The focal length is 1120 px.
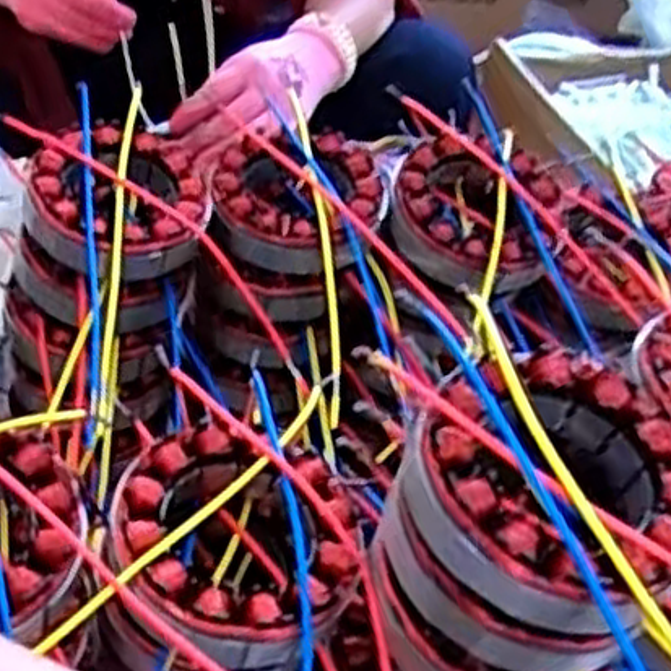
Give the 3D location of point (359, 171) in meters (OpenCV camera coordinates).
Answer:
(0.012, -0.082, 0.559)

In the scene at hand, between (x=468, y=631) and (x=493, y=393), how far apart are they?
74mm

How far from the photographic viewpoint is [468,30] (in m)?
1.65

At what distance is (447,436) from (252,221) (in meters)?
0.22

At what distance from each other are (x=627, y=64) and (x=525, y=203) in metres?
0.51

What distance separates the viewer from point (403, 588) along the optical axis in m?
0.38

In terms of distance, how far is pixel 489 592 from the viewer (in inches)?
13.31

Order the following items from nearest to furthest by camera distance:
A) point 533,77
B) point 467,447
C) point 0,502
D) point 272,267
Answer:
point 467,447
point 0,502
point 272,267
point 533,77

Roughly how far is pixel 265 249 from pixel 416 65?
535 millimetres

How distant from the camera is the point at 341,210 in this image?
21.09 inches

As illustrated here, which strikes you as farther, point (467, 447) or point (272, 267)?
point (272, 267)

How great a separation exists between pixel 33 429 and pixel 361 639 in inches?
5.77

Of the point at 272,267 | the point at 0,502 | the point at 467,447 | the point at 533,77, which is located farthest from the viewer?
the point at 533,77

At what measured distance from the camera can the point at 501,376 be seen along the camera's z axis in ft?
1.19

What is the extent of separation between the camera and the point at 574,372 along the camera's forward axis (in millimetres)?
381

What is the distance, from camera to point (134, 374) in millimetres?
551

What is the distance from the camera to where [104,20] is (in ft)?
2.78

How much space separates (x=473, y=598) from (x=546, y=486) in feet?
0.14

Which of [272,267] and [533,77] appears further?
[533,77]

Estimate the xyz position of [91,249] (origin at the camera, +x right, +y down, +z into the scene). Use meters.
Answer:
(-0.107, -0.038, 0.484)

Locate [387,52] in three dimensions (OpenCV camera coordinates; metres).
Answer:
(0.046, -0.254, 1.007)

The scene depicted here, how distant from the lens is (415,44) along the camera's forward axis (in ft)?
3.36
